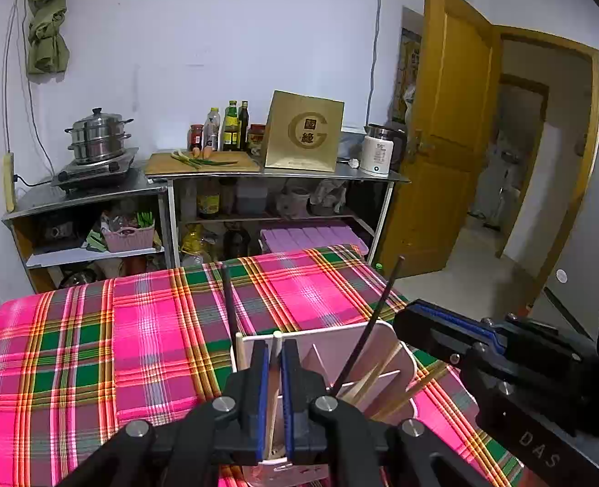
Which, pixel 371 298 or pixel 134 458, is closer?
pixel 134 458

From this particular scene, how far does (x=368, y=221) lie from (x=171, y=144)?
3.736ft

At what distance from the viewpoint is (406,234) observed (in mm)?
1620

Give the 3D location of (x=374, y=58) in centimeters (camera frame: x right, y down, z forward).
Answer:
(47.4, -111.9, 138.6)

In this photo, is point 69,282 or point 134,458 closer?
point 134,458

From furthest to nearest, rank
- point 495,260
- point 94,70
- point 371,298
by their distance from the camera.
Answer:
1. point 495,260
2. point 94,70
3. point 371,298

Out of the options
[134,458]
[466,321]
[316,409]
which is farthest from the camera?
[466,321]

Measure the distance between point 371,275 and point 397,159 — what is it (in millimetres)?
898

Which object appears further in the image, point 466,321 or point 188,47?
point 188,47

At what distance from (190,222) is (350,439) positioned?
140.5cm

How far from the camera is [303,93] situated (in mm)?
1374

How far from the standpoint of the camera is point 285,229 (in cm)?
149.7

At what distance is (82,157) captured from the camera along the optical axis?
83.9cm

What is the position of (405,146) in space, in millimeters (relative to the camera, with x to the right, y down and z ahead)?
(512, -474, 1231)

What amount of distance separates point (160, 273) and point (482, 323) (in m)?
0.50

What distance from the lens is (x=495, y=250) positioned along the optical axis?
8.972 feet

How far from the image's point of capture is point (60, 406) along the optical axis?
0.21m

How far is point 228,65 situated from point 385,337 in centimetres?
140.9

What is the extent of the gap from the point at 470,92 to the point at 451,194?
0.70 meters

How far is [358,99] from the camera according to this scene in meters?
1.50

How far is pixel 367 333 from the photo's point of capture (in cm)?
18.4

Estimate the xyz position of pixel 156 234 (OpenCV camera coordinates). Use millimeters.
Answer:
(-570, -46, 1024)

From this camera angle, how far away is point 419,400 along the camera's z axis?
31.5cm
